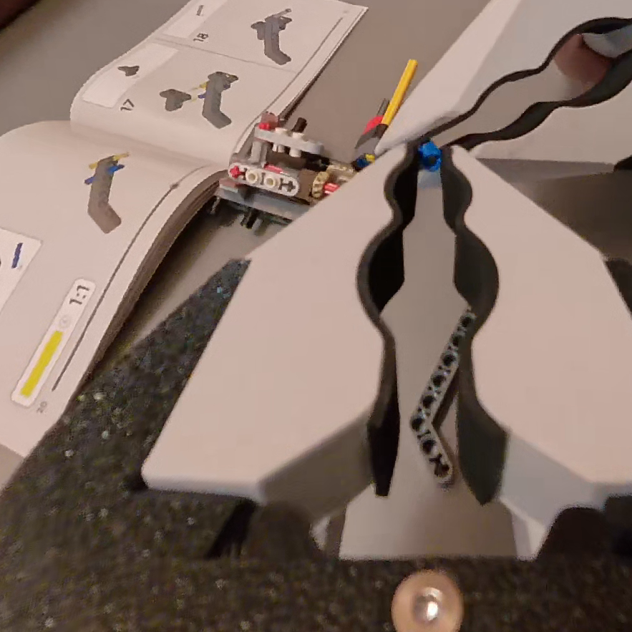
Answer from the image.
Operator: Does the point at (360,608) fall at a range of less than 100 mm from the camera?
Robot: Yep.
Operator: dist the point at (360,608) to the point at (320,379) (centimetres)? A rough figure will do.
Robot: About 3 cm.
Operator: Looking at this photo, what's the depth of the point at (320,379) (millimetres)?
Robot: About 80 mm.
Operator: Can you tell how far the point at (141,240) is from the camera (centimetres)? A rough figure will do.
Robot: About 24 cm.
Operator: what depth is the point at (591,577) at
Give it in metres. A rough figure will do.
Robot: About 0.05 m.
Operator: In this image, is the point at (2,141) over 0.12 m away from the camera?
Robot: Yep.
